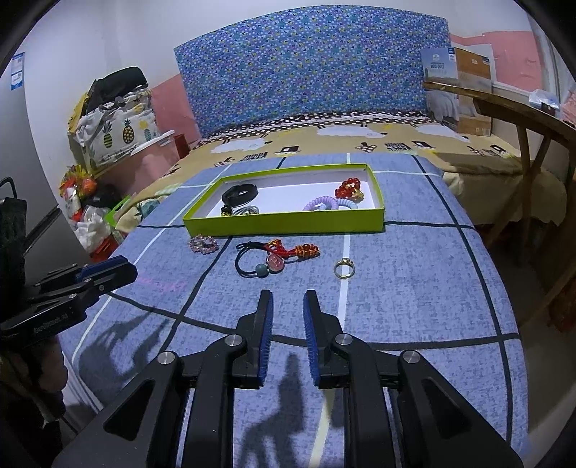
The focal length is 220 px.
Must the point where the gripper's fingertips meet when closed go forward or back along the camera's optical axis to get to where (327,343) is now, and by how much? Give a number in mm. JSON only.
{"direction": "back", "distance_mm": 53}

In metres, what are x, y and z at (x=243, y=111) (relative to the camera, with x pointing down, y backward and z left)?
(-0.912, -1.341, 0.303)

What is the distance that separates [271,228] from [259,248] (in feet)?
0.103

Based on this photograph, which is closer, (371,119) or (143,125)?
(143,125)

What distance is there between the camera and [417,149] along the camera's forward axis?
645 mm

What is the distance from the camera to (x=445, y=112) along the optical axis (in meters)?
0.886

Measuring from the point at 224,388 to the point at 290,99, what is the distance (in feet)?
5.111

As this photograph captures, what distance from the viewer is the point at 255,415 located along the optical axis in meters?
0.121

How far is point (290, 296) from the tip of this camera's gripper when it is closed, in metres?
0.079

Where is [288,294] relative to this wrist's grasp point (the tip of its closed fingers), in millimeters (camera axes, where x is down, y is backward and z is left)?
(14, -80, -1)

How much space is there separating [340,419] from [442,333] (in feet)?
0.352

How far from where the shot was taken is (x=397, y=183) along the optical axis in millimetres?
336

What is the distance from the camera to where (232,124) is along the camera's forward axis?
141.1 centimetres

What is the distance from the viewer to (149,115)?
0.953 metres

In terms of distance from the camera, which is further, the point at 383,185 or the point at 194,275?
the point at 383,185

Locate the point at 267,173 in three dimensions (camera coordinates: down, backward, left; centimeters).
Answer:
(-12.5, -39.3, 3.5)

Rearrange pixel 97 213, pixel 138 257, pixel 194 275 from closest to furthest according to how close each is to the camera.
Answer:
1. pixel 194 275
2. pixel 138 257
3. pixel 97 213

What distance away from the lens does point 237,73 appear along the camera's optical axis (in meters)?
1.154

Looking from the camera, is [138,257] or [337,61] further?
[337,61]

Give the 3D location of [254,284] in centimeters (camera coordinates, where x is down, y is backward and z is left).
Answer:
(4.4, -22.7, 3.3)

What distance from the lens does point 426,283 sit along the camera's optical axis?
0.597 feet

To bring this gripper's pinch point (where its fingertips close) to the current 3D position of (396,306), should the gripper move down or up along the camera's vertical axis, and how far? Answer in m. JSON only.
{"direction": "down", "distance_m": 0.021}

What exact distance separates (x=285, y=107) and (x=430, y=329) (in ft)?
4.968

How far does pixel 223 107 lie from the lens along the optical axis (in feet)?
4.355

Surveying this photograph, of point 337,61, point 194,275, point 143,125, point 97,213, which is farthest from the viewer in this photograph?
point 337,61

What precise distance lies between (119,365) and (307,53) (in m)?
1.614

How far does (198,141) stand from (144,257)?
1.414 metres
